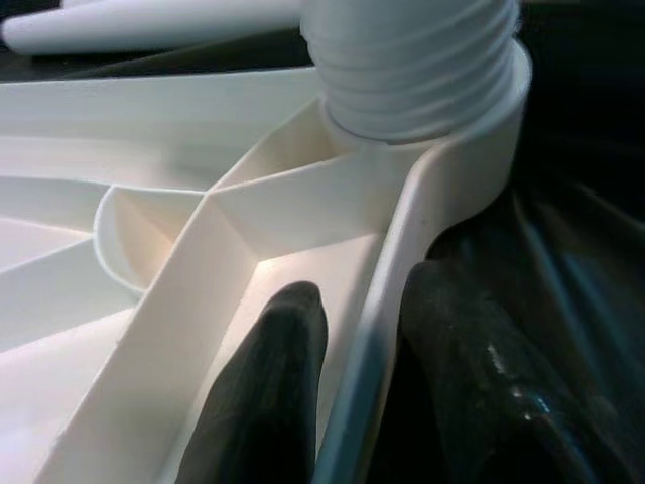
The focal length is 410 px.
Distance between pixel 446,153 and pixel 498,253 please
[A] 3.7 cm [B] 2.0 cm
A
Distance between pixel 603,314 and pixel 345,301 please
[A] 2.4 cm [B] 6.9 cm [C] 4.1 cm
B
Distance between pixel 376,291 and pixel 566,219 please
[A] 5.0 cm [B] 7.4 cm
B
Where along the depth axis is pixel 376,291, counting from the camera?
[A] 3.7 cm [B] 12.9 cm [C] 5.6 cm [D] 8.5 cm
D
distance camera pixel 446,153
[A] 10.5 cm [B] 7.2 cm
A
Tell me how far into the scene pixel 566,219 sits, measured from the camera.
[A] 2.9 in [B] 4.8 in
B
